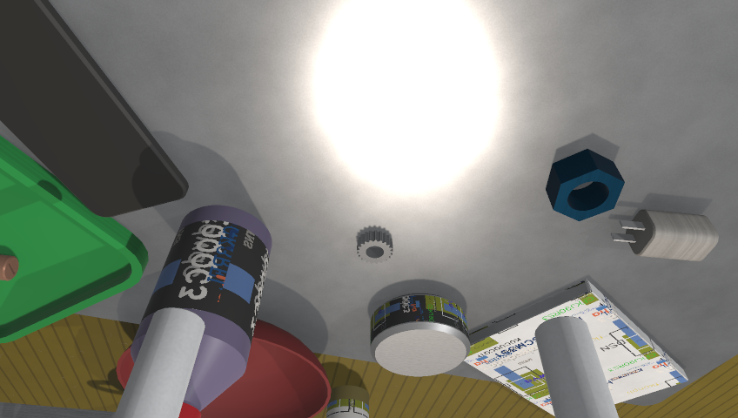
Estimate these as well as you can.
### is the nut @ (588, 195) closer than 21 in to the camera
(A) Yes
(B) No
A

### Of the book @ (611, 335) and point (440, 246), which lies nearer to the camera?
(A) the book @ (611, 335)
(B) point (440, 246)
B

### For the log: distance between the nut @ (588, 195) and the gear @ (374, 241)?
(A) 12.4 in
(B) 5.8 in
B

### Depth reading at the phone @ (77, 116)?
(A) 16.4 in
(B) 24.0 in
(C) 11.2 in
C

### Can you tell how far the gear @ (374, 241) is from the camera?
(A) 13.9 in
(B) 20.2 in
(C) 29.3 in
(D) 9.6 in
A

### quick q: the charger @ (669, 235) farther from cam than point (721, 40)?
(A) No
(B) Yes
B

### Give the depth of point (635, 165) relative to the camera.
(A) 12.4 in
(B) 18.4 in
A

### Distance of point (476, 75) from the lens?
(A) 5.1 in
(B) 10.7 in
B

